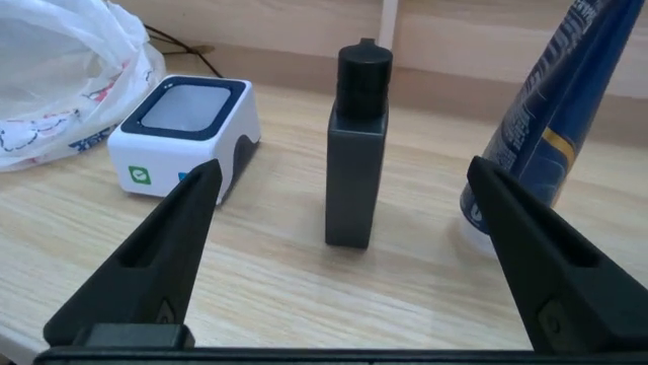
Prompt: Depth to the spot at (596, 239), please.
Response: 10.6 inches

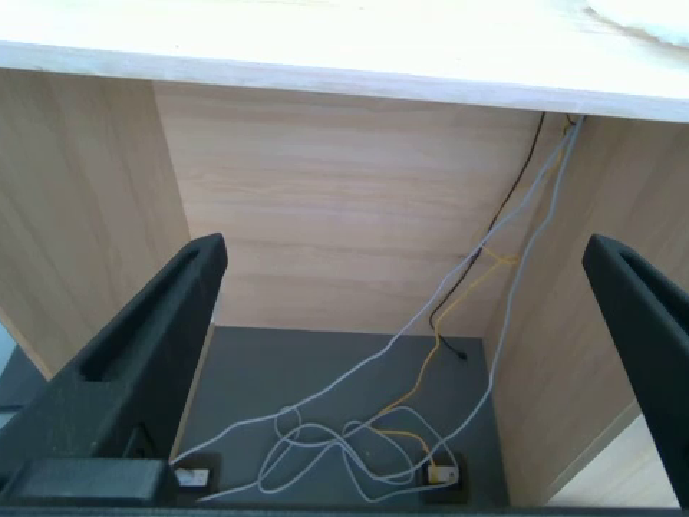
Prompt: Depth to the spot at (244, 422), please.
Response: 46.8 inches

